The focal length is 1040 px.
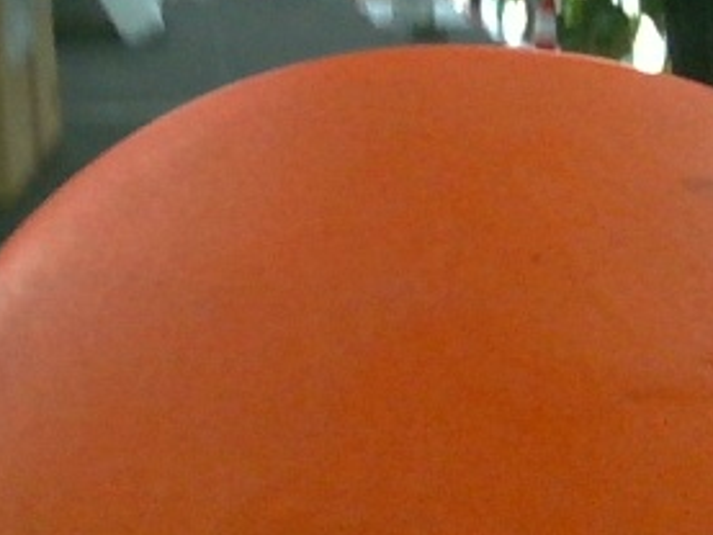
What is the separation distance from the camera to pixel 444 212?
0.243 ft

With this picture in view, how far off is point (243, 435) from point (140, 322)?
0.011m

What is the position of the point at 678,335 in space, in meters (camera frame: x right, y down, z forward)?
(0.021, 0.004, 0.069)

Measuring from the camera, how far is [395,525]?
0.062 m

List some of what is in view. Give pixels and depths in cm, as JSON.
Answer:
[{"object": "orange capacitor", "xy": [523, 464], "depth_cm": 6.4}]

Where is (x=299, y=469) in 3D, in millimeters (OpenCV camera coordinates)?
(-4, 12, 64)

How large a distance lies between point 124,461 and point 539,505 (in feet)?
0.083

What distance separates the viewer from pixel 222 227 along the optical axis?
0.241ft

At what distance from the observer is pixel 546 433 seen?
0.213 feet

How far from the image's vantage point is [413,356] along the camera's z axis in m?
0.068

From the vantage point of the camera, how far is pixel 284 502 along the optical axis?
0.063 metres

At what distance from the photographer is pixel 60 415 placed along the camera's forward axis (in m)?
0.066

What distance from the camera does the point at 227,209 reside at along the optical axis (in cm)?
7.5

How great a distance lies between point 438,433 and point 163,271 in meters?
0.022
